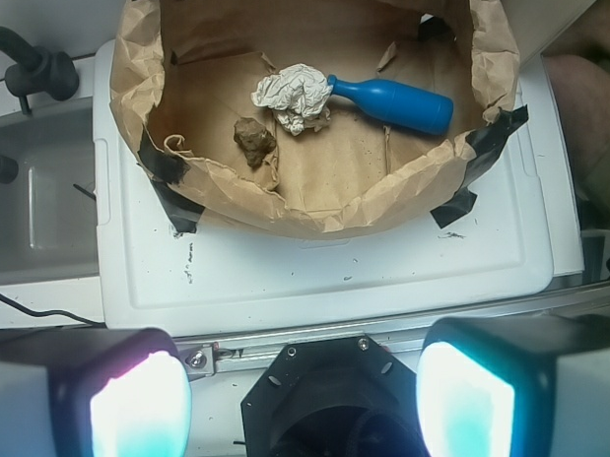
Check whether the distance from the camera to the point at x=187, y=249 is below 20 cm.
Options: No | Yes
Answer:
No
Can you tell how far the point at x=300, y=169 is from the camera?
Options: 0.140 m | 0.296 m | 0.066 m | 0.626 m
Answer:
0.296 m
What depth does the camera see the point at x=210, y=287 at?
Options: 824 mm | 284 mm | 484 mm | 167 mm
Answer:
284 mm
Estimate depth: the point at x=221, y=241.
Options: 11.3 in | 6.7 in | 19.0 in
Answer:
11.3 in
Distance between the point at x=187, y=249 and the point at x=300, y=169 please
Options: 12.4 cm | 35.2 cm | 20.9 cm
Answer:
12.4 cm
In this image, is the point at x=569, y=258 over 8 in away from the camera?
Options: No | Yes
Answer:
Yes
